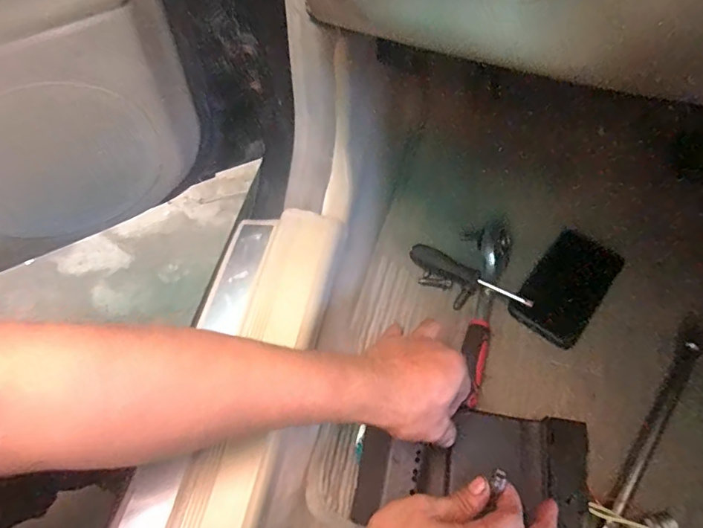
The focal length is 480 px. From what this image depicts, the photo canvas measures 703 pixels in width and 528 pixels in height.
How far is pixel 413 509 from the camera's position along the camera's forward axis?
36.1cm

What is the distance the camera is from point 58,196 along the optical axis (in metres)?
0.380

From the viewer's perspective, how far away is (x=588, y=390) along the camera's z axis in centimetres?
49.2

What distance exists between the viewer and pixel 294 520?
40.3 cm

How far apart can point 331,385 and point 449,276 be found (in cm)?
28.7

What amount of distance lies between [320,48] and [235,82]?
0.154m

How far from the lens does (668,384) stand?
48.7 centimetres

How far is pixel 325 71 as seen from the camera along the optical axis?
1.317 ft

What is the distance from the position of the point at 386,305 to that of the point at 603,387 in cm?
24.0

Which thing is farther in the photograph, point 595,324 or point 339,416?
point 595,324

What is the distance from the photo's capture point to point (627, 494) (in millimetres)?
428

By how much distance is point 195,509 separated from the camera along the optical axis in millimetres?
349

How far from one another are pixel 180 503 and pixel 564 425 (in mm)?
337

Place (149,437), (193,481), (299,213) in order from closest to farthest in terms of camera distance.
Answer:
(149,437) → (193,481) → (299,213)

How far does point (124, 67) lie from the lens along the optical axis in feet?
1.098

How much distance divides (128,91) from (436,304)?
1.245 feet

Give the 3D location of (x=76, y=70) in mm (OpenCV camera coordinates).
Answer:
(-183, -129, 316)

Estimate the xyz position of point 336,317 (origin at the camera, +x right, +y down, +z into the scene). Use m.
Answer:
(-0.015, 0.054, 0.482)

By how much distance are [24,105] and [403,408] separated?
12.97 inches

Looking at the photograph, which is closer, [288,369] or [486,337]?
[288,369]

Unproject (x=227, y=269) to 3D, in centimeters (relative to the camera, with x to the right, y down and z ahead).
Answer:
(-12.5, 0.6, 47.6)

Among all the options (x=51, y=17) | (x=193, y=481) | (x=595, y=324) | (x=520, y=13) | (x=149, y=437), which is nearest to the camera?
(x=520, y=13)

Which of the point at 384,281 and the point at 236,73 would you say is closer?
the point at 236,73
